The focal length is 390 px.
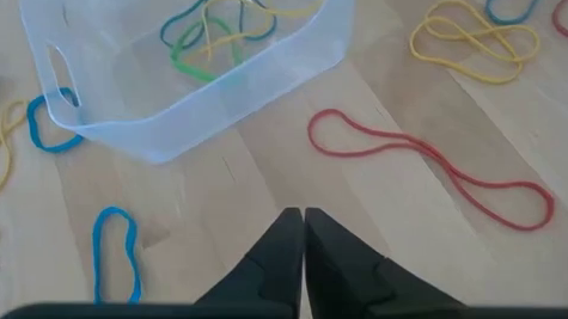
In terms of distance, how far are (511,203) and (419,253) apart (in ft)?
0.19

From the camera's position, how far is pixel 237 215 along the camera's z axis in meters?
0.25

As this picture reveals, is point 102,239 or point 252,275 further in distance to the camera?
point 102,239

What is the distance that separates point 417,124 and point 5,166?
0.32 metres

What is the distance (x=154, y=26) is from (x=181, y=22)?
0.03 meters

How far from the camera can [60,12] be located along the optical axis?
272 millimetres

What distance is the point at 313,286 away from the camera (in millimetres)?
93

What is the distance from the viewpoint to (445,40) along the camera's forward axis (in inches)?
10.69

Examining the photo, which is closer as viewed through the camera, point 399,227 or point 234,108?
point 399,227

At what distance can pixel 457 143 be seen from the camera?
0.24 metres

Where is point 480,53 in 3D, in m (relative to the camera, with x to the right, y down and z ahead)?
(0.129, -0.070, 0.263)

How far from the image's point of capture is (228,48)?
302 mm

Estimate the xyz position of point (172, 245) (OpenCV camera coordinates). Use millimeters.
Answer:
(-74, 57, 252)

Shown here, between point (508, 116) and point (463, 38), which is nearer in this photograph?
point (508, 116)

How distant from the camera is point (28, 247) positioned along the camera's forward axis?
0.27 m

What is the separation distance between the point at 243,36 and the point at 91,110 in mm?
126

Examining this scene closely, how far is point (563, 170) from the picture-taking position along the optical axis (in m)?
0.23
